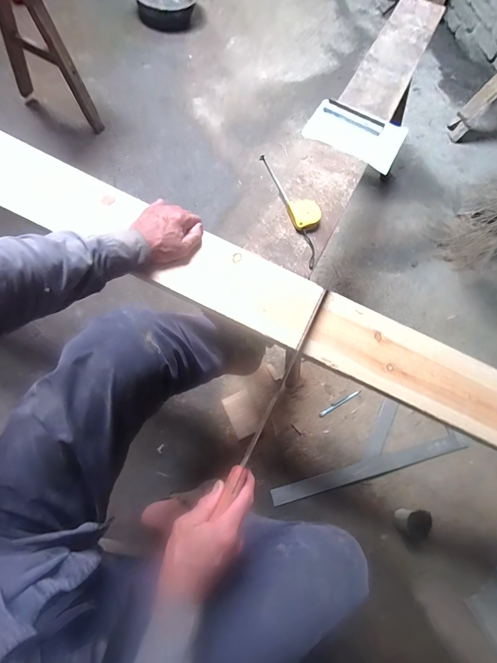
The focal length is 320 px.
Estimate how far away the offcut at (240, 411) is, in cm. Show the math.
Opposite edges: (233, 394), (251, 436)
Real size ≈ 13.2 cm
Apparent size = √((251 − 233)² + (436 − 394)²) = 46 px
Distance from the camera = focal length × real size ÷ apparent size = 320 × 13.2 ÷ 46 = 91.8 cm
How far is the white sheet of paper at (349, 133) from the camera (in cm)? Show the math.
Opposite edges: (314, 112), (397, 153)
Real size ≈ 21.4 cm
Apparent size = √((397 − 314)² + (153 − 112)²) = 93 px
Distance from the camera = focal length × real size ÷ apparent size = 320 × 21.4 ÷ 93 = 73.6 cm
